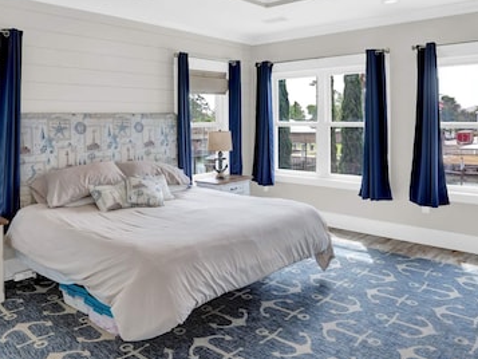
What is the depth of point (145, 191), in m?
3.867
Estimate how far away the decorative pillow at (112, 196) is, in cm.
378.3
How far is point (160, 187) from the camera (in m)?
4.184
